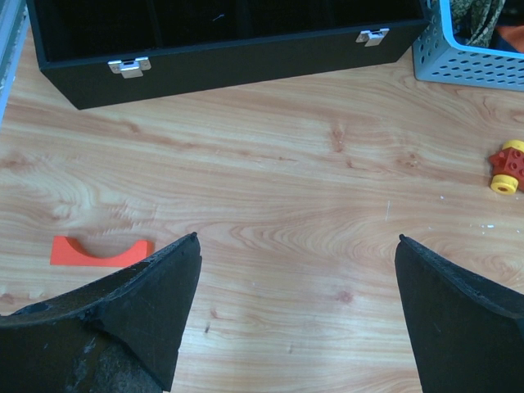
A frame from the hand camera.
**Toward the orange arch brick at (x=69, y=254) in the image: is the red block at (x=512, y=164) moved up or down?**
down

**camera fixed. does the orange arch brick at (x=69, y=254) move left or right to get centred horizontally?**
right

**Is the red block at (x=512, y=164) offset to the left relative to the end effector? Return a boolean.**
false

